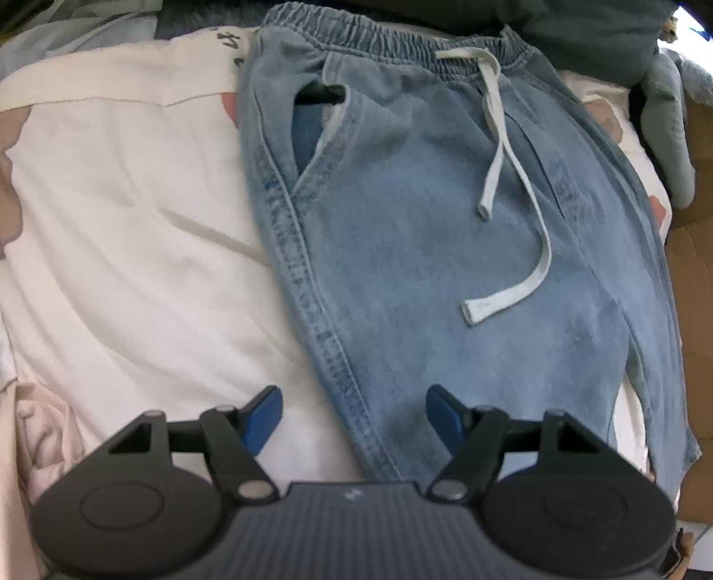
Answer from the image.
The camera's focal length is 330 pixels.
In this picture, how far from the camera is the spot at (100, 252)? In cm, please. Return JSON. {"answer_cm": 13.1}
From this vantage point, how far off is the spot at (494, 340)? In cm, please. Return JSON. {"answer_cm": 20.7}
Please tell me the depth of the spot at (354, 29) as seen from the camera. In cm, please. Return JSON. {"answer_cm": 18.5}
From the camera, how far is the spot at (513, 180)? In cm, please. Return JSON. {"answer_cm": 23.2}
